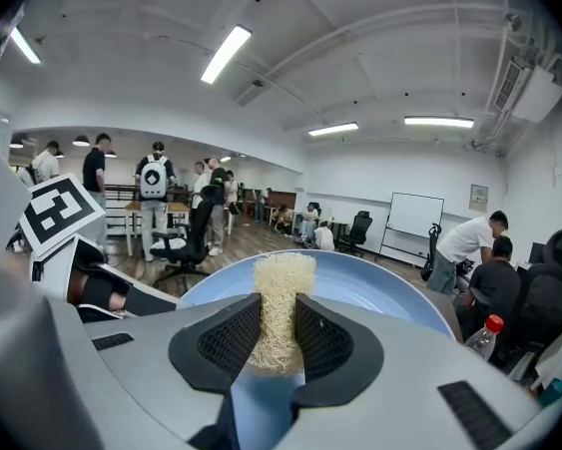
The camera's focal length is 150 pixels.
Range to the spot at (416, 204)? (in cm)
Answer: 265.0 centimetres
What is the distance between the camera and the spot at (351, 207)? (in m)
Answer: 3.998 metres
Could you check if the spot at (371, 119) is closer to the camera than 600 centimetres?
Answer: Yep
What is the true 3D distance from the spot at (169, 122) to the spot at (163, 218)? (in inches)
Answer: 80.8 inches
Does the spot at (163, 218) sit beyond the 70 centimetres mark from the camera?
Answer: Yep
